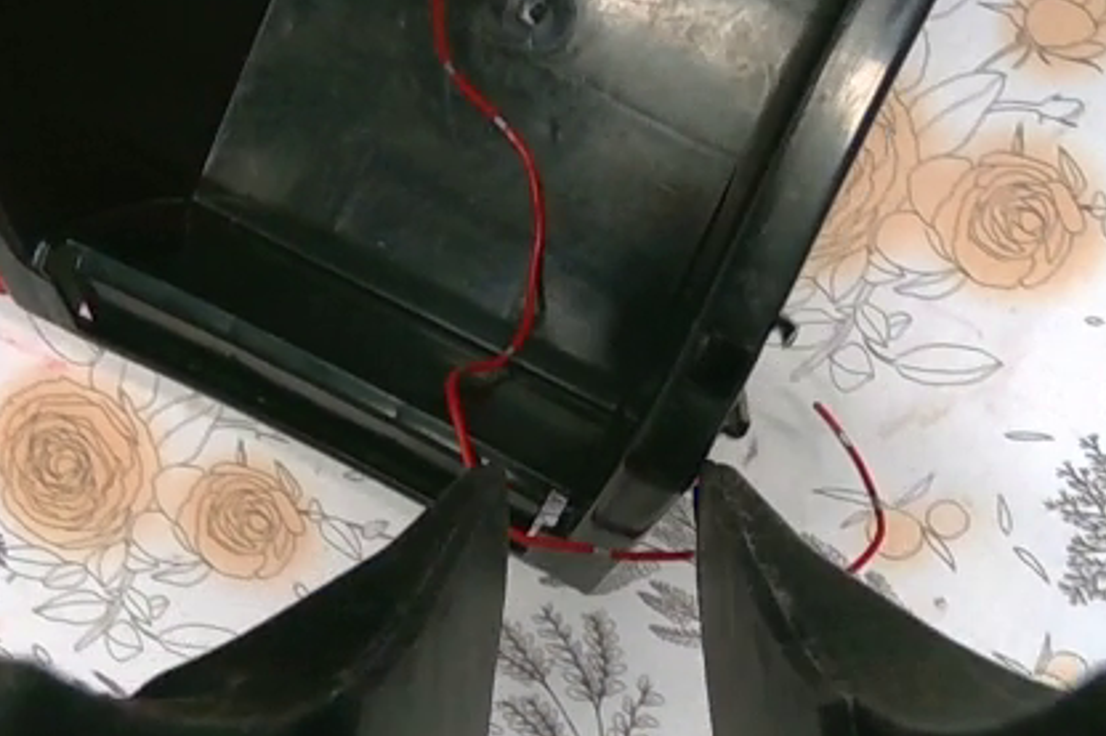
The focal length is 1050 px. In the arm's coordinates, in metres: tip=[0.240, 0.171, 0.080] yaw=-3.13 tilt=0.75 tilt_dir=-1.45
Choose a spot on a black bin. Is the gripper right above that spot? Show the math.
Black bin: pixel (179, 102)
Going straight down, the gripper lands at: (600, 485)
Gap right in the image ~ -0.081 m
Gap up in the image ~ 0.059 m
Image right, in the arm's axes = (cos(yaw), sin(yaw)) = (cos(-3.13), sin(-3.13)) = (-1.000, -0.012)
Image up, in the arm's axes = (-sin(yaw), cos(yaw)) = (0.012, -1.000)
Move = gap right * image right + gap up * image up = -0.081 * (-1.000, -0.012) + 0.059 * (0.012, -1.000) = (0.082, -0.058) m
New position = tip + move = (0.240, 0.171) + (0.082, -0.058) = (0.322, 0.113) m
Distance to move = sqrt(0.082**2 + (-0.058)**2) = 0.100 m
Lined up (within 0.02 m)? 0.100 >= 0.02, so no
